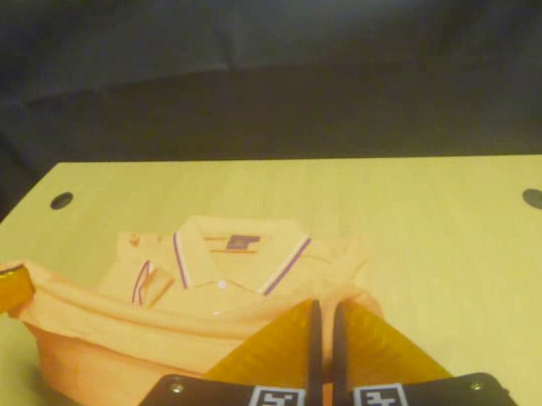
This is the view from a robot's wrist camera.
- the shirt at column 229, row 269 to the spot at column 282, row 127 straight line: 30.6 centimeters
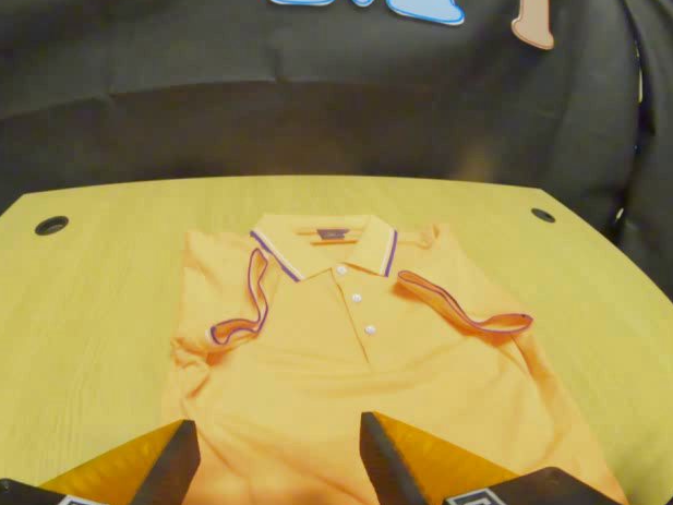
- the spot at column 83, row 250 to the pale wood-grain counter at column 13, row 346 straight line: 19.0 centimeters
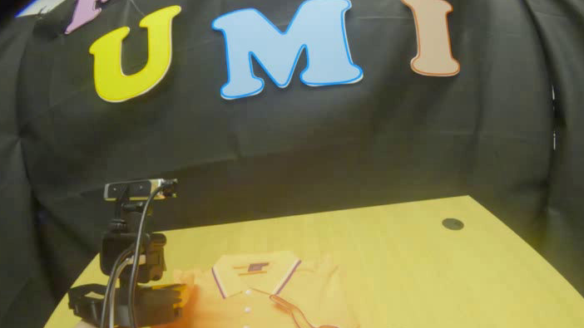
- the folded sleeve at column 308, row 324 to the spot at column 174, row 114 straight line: 63.4 centimeters
